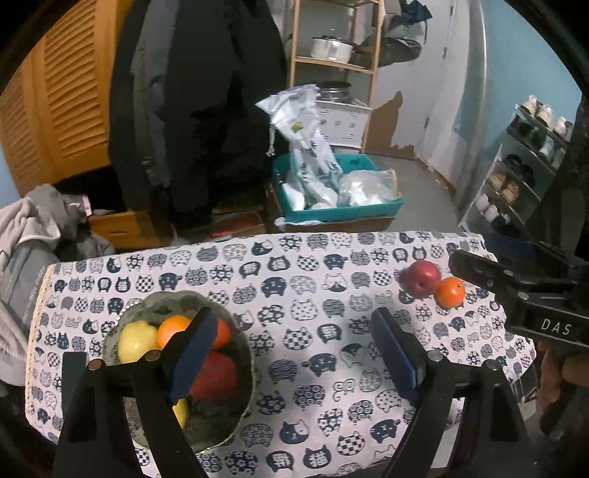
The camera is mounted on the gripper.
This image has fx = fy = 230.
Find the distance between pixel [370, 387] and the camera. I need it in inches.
Roughly 10.7 in

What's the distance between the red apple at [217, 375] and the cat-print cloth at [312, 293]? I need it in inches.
Roughly 7.7 in

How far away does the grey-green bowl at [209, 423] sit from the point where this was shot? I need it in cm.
Roughly 22.4 cm

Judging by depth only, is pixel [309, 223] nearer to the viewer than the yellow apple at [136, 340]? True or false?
False

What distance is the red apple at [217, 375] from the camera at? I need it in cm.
Roughly 22.4 cm

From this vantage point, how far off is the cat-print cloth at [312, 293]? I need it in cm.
Roughly 35.9 cm

